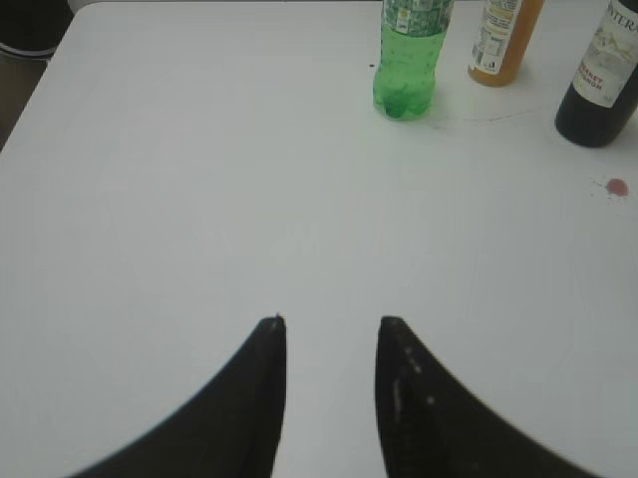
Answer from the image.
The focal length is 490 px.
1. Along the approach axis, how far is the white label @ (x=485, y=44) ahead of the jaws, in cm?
~39.9 centimetres
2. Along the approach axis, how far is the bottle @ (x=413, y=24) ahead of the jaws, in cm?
~31.2 centimetres
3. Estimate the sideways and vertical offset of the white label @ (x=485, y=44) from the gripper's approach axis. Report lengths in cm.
15.1 centimetres right, 7.0 centimetres up
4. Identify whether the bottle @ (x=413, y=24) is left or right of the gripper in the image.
right
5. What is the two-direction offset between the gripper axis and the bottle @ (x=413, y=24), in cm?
6.7 centimetres right, 8.5 centimetres up
